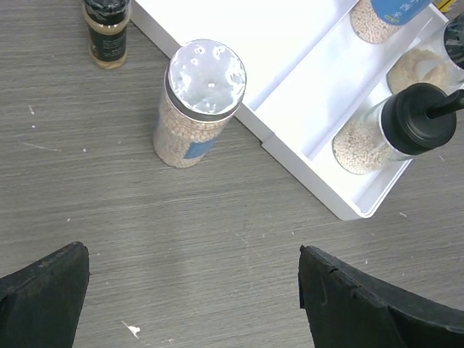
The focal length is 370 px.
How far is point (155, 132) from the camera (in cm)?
35.0
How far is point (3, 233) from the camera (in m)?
0.354
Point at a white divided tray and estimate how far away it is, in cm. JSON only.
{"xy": [315, 68], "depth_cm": 43.9}
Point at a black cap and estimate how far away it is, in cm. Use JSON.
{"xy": [419, 120], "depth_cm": 32.2}
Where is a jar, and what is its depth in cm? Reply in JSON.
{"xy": [205, 76], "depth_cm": 25.5}
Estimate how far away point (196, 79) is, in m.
0.254
